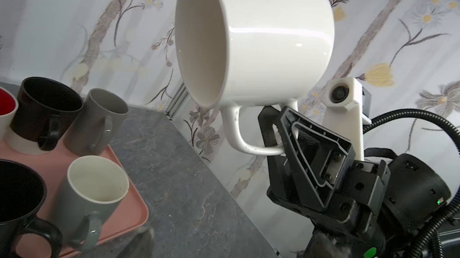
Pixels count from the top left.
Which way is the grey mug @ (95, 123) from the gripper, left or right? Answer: left
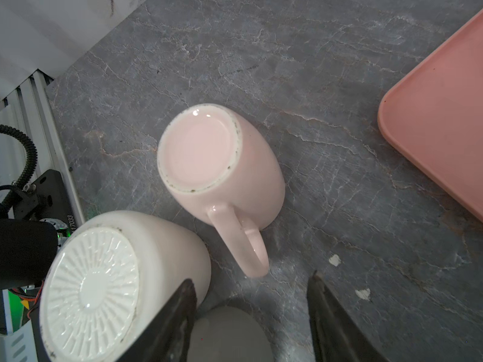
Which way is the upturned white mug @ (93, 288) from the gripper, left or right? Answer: left
